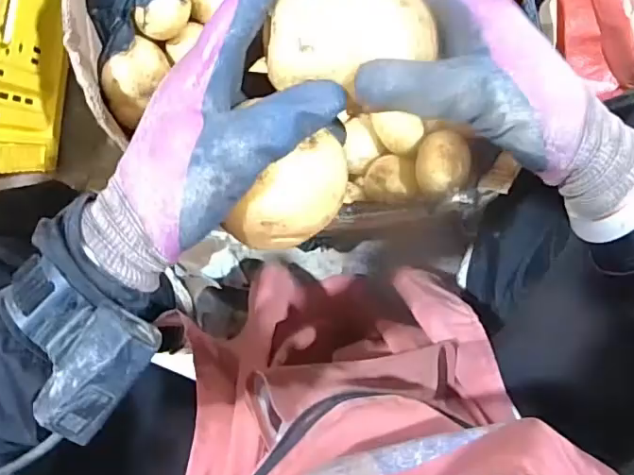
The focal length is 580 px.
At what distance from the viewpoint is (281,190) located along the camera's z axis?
280mm

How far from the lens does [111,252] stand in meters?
0.266

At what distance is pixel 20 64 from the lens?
616 mm

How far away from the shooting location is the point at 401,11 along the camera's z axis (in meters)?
0.261

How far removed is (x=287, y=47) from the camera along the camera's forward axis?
26.1cm

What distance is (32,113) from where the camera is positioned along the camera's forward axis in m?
0.661

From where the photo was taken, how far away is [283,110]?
0.835 feet

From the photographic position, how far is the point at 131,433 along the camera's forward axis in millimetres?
376
